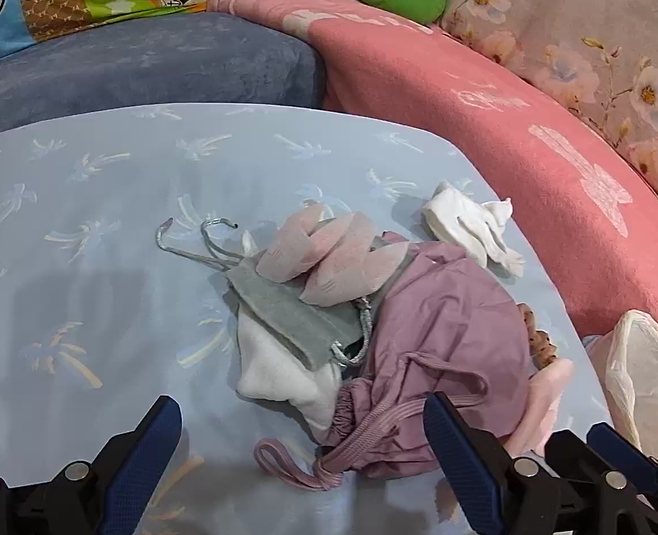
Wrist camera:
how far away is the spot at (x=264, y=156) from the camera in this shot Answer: around 283 mm
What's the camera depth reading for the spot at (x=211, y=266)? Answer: around 201 mm
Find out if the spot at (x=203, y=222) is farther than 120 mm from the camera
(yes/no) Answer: yes
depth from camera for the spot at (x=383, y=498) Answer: around 142 mm
